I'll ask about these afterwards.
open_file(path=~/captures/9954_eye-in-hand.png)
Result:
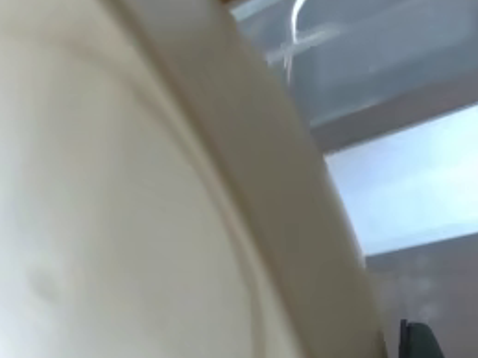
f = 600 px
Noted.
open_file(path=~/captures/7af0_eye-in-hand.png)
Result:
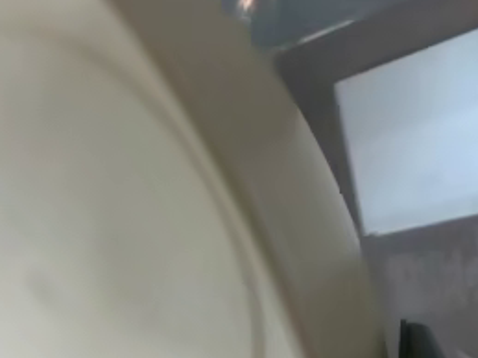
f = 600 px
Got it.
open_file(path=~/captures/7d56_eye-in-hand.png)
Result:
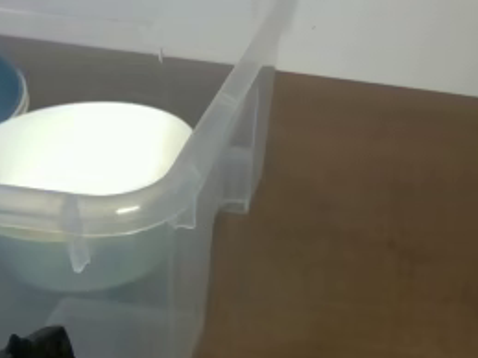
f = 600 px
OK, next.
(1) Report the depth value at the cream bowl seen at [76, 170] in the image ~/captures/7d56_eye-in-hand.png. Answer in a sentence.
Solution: Its depth is about 0.372 m.
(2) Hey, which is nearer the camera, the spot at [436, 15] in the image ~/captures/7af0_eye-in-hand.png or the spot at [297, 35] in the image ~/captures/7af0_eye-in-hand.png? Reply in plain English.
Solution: The spot at [436, 15] in the image ~/captures/7af0_eye-in-hand.png, by the look of it.
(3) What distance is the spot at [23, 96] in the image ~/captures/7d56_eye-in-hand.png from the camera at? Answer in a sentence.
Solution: The camera is 0.418 m from the spot at [23, 96] in the image ~/captures/7d56_eye-in-hand.png.
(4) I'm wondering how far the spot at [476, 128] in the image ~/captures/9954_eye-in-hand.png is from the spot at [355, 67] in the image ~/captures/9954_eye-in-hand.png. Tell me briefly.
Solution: About 0.101 m apart.
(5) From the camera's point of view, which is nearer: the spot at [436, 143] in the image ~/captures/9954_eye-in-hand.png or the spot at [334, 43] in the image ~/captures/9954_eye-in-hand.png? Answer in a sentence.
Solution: The spot at [436, 143] in the image ~/captures/9954_eye-in-hand.png is closer to the camera.
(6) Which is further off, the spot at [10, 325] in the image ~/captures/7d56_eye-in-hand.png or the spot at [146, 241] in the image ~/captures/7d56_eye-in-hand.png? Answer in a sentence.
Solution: The spot at [10, 325] in the image ~/captures/7d56_eye-in-hand.png is further away.
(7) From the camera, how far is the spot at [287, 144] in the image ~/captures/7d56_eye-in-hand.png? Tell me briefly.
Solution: Depth: 0.498 m.
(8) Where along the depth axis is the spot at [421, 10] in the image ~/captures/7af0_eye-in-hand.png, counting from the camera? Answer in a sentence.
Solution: The camera is 0.240 m from the spot at [421, 10] in the image ~/captures/7af0_eye-in-hand.png.
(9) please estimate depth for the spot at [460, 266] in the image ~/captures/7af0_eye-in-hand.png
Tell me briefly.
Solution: Approximately 0.230 m.
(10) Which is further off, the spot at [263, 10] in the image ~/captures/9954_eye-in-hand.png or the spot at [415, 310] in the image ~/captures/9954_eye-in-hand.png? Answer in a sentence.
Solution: The spot at [263, 10] in the image ~/captures/9954_eye-in-hand.png is the farther one.
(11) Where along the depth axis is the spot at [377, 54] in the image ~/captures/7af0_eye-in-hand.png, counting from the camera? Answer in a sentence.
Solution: That's 0.257 m.
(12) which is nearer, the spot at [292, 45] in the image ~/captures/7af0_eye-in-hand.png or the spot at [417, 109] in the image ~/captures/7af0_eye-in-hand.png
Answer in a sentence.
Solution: The spot at [417, 109] in the image ~/captures/7af0_eye-in-hand.png is closer.
